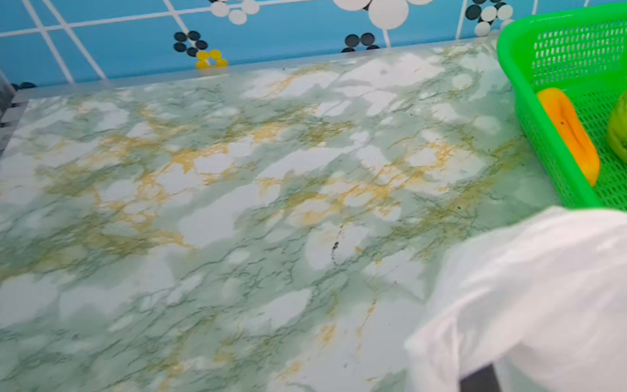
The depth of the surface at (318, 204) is 19 in.
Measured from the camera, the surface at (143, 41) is 24 in away.
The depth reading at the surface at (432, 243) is 17 in.
